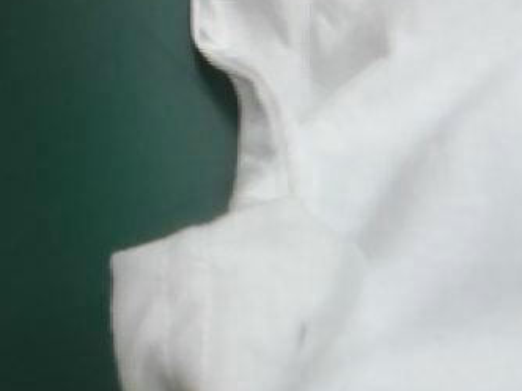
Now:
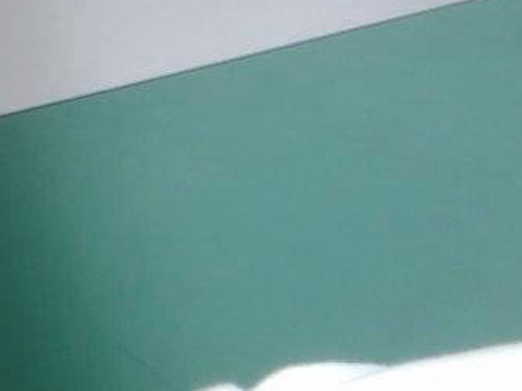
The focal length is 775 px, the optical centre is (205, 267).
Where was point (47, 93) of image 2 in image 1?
out of view
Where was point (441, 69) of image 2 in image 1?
out of view
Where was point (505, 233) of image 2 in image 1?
out of view
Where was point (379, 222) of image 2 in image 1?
out of view
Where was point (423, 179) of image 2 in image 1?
out of view
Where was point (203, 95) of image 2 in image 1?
out of view
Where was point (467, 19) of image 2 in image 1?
out of view
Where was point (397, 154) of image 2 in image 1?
out of view
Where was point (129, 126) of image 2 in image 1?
out of view
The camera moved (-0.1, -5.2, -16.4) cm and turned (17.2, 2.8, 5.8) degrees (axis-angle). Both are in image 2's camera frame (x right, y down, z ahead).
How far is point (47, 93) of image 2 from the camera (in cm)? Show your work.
Same point in image 1: out of view, so can't triangulate
Estimated depth ≈ 175.1 cm
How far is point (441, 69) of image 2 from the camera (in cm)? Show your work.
Same point in image 1: out of view, so can't triangulate
Estimated depth ≈ 65.1 cm
